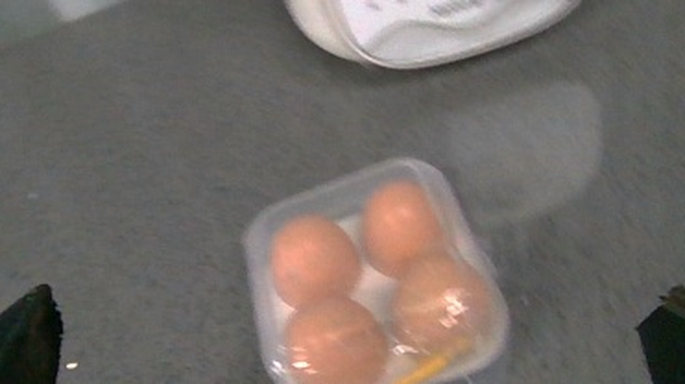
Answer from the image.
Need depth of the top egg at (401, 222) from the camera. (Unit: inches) 12.8 inches
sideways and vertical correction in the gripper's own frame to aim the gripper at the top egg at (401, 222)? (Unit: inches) 1.7 inches right, then 4.6 inches down
